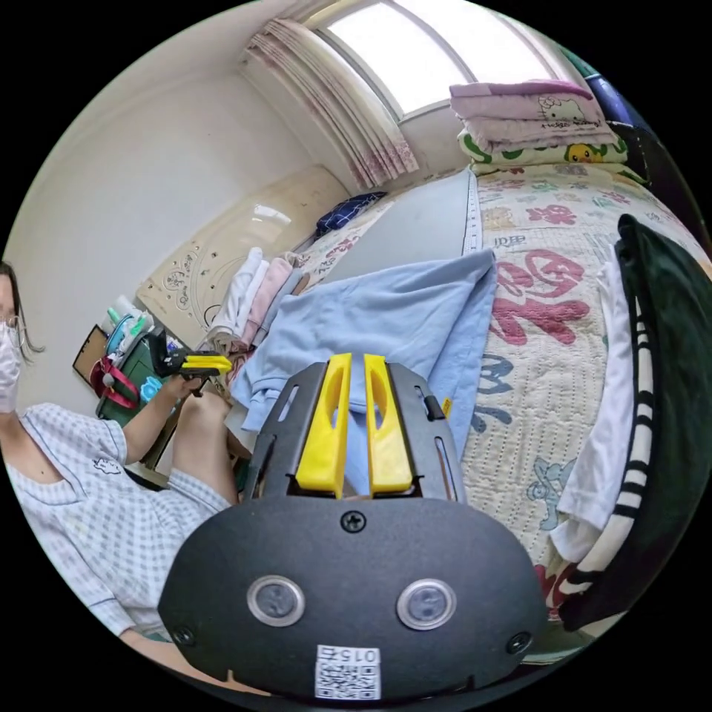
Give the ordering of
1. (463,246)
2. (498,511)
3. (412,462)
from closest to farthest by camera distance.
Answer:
1. (412,462)
2. (498,511)
3. (463,246)

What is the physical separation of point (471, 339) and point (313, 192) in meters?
2.242

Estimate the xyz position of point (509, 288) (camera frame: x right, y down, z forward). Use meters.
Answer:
(0.262, -0.126, 0.285)

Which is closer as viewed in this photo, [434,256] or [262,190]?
[434,256]

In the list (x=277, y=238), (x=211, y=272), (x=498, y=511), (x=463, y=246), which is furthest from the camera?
(x=277, y=238)

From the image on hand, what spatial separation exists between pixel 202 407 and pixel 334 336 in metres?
0.576

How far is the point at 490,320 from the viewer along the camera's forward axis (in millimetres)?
276

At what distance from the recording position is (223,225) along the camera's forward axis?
1.216 m

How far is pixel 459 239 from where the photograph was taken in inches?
16.67

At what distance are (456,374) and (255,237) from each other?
5.792 ft

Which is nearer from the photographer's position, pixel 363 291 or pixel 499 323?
pixel 499 323

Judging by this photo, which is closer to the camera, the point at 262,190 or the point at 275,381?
the point at 275,381

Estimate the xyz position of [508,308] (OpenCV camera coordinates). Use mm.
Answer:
(237, -85, 267)

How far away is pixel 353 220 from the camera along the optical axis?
1.347 metres

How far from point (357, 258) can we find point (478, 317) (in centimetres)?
50.2

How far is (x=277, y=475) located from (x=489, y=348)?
0.955ft

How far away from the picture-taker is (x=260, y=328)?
0.709m

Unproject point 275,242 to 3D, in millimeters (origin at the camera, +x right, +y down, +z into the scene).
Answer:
(-648, -978, 1475)

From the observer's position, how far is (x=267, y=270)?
76.7 centimetres

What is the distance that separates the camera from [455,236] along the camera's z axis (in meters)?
0.440

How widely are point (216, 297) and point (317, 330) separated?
1227 mm

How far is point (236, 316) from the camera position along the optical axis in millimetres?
622

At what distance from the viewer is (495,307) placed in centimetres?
28.2
